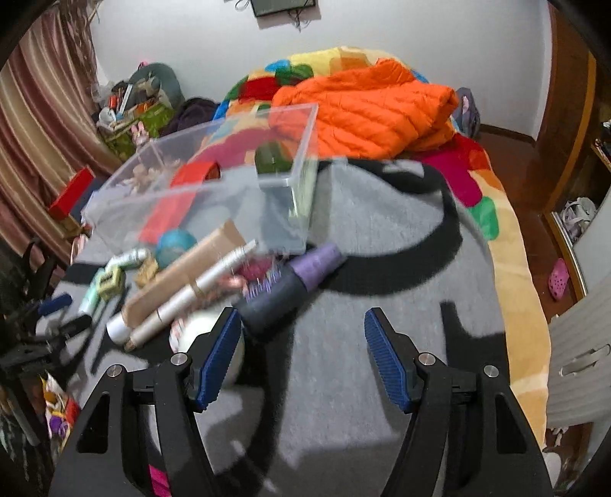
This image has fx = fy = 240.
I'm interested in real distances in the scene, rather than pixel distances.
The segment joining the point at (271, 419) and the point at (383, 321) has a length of 9 cm.
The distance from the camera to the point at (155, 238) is 20 cm.
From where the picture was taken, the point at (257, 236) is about 18 cm away.
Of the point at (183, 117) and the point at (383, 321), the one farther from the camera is the point at (183, 117).
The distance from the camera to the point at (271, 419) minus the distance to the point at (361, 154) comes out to -28 cm.
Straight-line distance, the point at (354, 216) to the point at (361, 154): 25 cm.
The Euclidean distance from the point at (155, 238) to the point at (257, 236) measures 11 cm.
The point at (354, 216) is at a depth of 21 cm.
